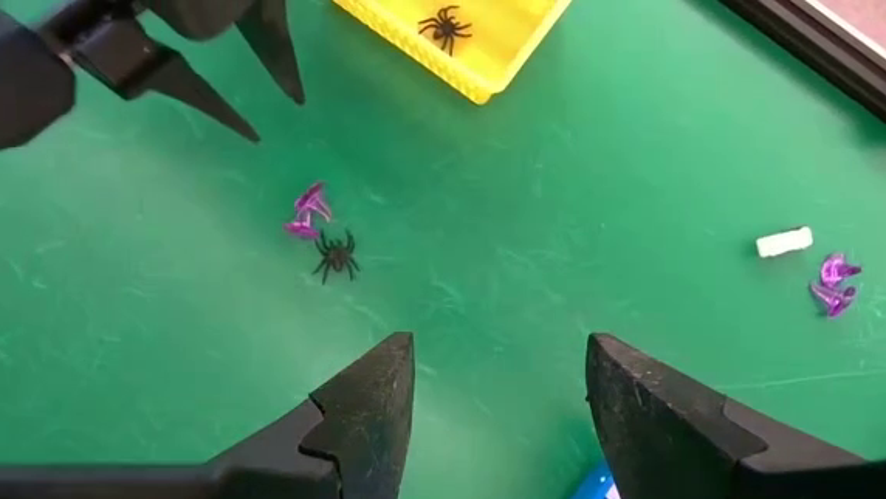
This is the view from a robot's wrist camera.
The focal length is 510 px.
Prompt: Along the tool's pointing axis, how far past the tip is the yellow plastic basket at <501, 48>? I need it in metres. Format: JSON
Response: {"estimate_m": 0.251}

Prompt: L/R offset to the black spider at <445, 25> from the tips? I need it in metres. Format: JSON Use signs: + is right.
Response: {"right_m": -0.024}

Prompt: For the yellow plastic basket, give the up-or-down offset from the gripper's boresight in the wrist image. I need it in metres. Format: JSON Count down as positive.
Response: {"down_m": -0.078}

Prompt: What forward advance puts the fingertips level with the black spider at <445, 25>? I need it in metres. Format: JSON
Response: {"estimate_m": 0.257}

